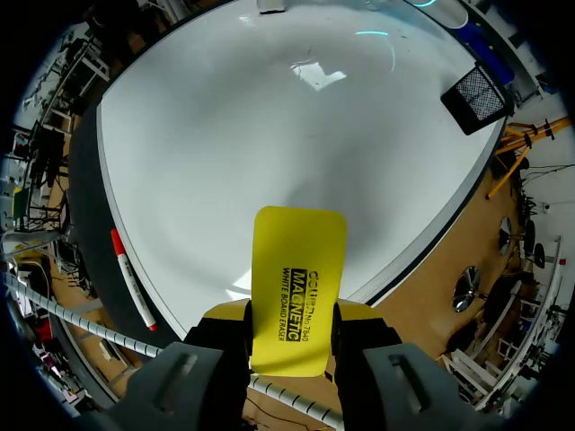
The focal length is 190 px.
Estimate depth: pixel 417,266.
Roughly 0.178 m
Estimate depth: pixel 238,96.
Roughly 0.175 m
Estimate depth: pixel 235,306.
Roughly 0.098 m
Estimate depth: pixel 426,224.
Roughly 0.169 m
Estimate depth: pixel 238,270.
Roughly 0.170 m
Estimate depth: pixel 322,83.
Roughly 0.173 m
